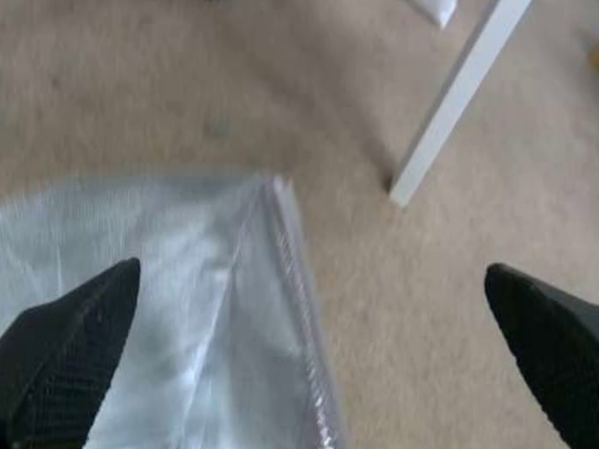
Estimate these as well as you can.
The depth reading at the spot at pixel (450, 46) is 1140 mm.
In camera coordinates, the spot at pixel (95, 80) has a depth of 571 mm.
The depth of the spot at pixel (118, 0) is 686 mm.
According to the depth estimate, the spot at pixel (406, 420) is 462 mm from the camera.
